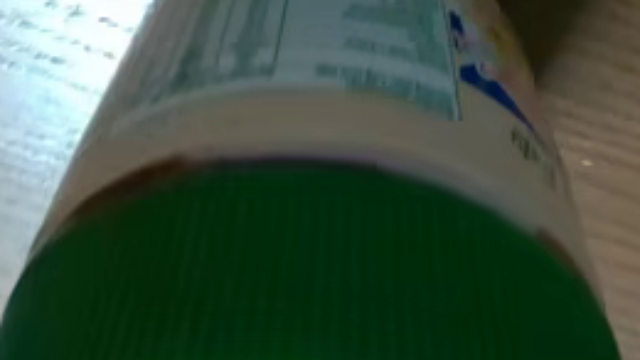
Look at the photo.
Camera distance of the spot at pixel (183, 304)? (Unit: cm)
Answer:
6cm
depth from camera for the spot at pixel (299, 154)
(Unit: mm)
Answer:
71mm
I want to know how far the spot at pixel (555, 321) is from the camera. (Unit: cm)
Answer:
7cm
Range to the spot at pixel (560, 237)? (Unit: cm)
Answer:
8cm
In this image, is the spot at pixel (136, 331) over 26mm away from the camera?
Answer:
yes
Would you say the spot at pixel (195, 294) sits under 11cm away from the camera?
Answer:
yes
